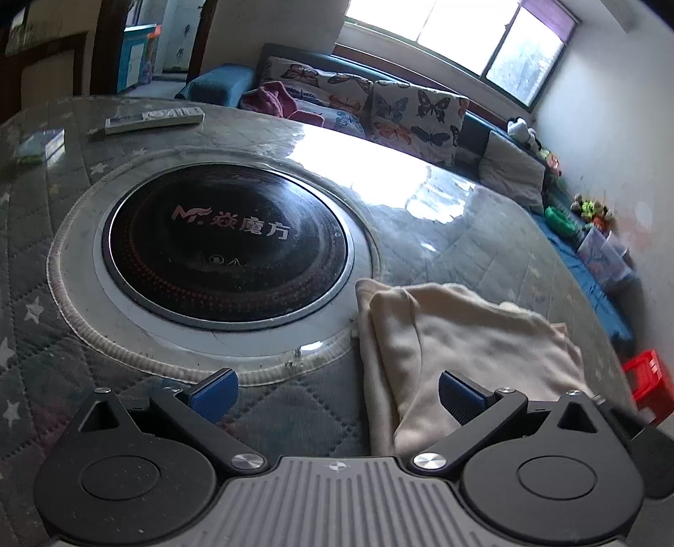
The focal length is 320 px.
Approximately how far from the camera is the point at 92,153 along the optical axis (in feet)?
0.881

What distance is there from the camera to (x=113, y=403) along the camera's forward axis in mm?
72

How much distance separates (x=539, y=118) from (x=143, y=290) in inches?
134.12

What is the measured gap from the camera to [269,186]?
33.1cm

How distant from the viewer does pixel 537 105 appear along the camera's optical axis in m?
2.227

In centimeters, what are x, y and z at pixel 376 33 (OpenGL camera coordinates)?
(28.7, 205.2, -177.3)

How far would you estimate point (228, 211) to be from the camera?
11.04 inches

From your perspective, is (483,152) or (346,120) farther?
(483,152)

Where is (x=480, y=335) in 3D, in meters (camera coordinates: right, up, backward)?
(0.119, -0.033, -0.244)

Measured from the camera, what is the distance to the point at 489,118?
2063mm

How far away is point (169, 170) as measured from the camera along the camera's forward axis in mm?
294

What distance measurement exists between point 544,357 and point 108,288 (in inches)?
15.12

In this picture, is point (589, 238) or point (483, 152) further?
point (483, 152)

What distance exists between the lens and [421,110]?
5.122ft

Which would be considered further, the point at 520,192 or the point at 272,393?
the point at 520,192

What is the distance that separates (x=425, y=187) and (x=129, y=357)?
47.2 centimetres

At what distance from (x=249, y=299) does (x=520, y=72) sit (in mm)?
3354
